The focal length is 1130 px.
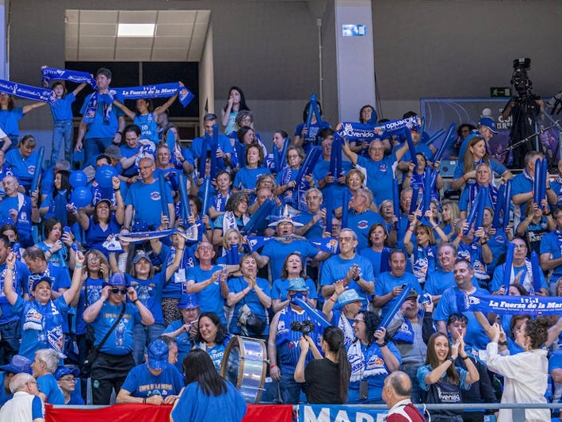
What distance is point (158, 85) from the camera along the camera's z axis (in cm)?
1808

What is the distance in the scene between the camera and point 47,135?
70.1ft

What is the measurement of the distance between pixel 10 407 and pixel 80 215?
5539mm

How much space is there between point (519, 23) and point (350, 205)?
1021 cm

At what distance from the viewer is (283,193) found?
1504 cm

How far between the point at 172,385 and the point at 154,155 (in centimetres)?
616

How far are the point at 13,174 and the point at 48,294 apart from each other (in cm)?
437

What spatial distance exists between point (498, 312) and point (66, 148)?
8.60m

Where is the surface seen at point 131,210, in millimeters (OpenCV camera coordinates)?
(-1890, -6, 14294)

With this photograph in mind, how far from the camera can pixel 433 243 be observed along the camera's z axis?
13612 millimetres

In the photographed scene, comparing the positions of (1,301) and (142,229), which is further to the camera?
(142,229)

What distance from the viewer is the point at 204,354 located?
345 inches

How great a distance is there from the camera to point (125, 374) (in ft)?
37.1

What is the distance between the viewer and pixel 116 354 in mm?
11329

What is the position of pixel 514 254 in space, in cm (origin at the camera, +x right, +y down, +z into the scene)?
(266, 50, 1314)

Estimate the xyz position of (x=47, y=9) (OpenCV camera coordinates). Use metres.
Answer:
(-4.48, -3.86, 21.55)

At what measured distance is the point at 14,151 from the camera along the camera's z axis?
51.7 feet

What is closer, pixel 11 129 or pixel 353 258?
pixel 353 258

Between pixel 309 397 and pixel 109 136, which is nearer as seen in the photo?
pixel 309 397

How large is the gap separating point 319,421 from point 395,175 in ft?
22.6

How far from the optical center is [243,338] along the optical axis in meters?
10.3

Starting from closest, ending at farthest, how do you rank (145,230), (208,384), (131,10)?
(208,384) < (145,230) < (131,10)

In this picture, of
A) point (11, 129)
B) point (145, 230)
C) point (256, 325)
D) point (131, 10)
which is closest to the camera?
point (256, 325)
